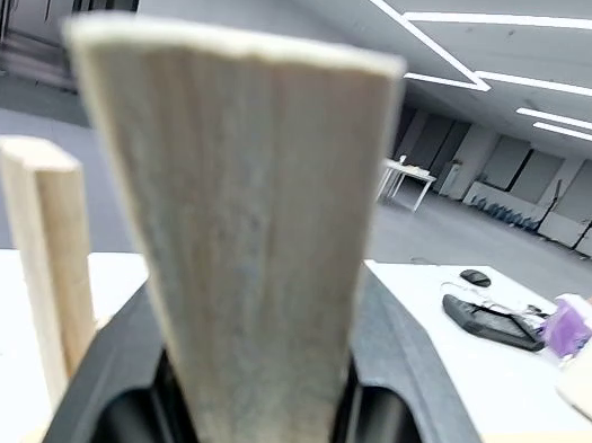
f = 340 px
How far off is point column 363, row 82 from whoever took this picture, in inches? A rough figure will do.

2 inches

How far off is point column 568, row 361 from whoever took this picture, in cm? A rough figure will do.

61 centimetres

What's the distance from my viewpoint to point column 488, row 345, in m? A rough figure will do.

0.64 metres

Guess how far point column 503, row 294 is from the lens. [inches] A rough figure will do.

37 inches

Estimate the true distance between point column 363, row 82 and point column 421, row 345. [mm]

47 millimetres

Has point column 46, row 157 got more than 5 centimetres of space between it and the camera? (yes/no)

Yes

